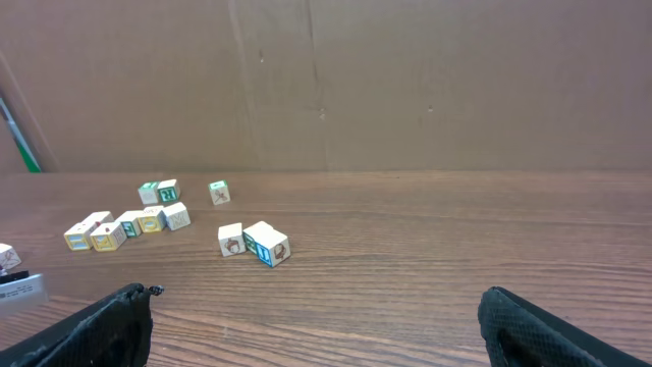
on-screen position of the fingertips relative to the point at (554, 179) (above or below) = below
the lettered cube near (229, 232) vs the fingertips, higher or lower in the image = higher
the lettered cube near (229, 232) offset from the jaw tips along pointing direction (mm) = 294
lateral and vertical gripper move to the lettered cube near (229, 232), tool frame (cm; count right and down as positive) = (-12.4, 16.9)
